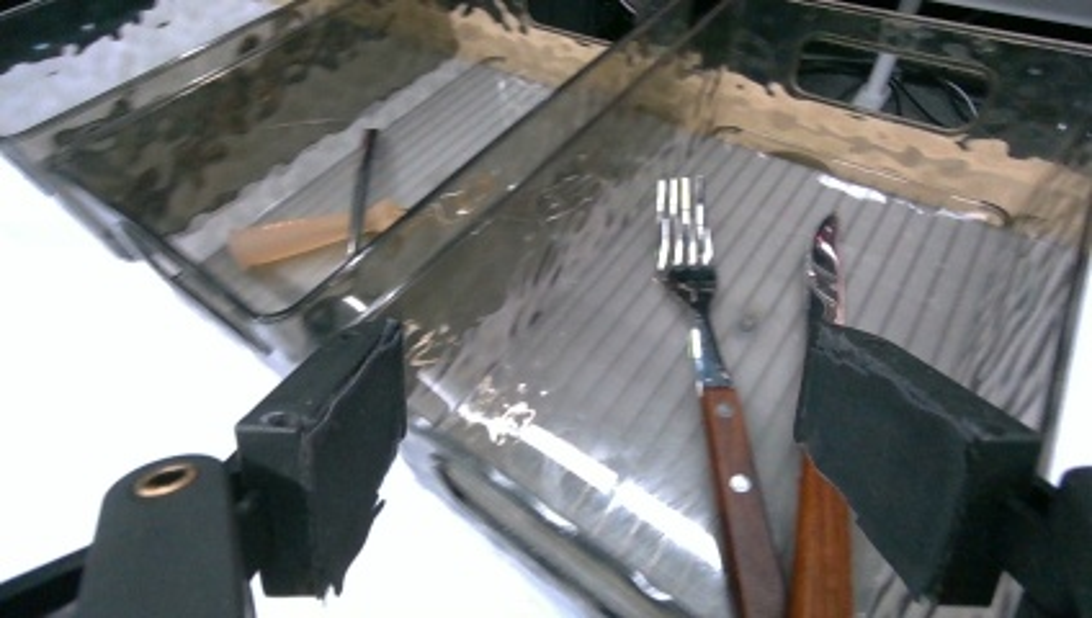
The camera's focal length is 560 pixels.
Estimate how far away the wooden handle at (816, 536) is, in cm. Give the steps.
Real size ≈ 1.4 cm
Edges: (797, 536), (848, 536)
Size in pixels = 848 − 797 = 51 px
Depth = focal length × real size ÷ size in pixels = 560 × 1.4 ÷ 51 = 15.4 cm
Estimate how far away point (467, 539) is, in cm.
18.9
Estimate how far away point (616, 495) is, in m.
0.194
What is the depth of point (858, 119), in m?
0.271
